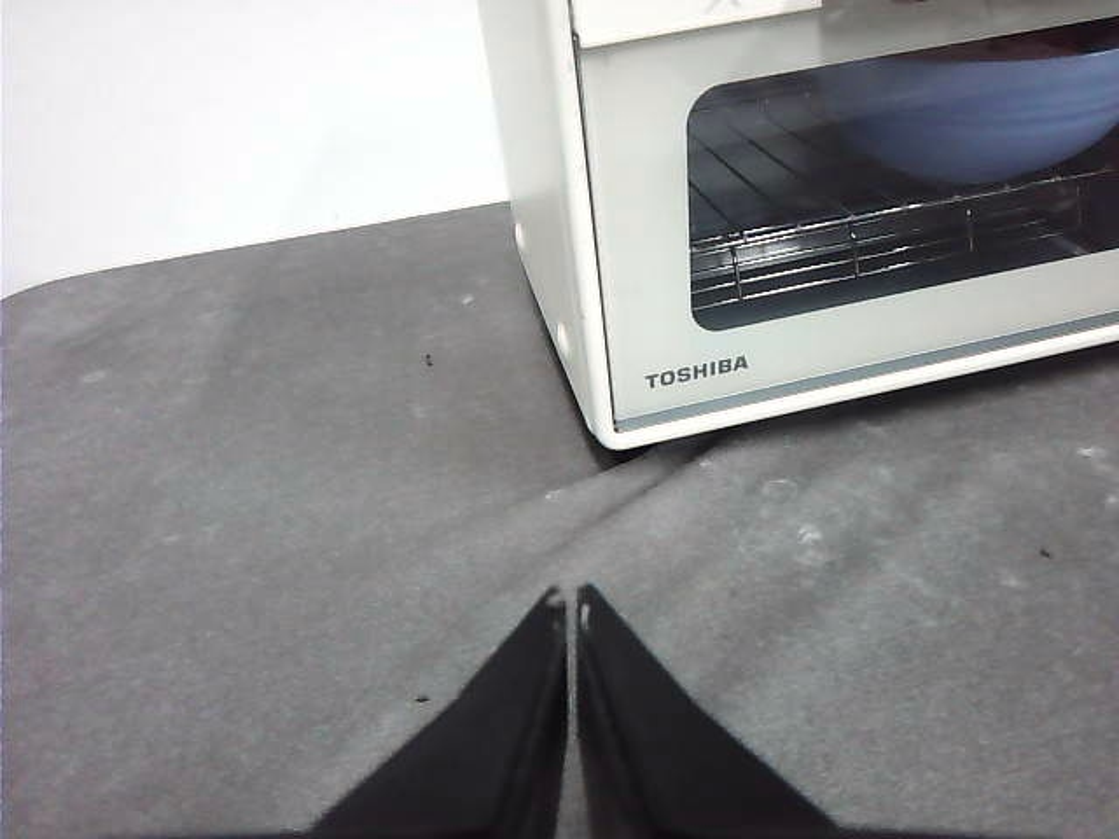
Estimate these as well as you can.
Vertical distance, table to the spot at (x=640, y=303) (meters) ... 0.086
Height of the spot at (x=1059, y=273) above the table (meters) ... 0.064
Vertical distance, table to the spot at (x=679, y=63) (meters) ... 0.165
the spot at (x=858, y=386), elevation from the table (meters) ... 0.031
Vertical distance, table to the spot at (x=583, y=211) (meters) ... 0.124
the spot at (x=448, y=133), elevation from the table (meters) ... 0.066
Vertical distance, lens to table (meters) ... 0.210
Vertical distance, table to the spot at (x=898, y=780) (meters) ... 0.000
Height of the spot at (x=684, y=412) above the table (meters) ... 0.034
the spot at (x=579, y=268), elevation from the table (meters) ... 0.104
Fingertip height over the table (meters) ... 0.119
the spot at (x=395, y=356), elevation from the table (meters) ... 0.000
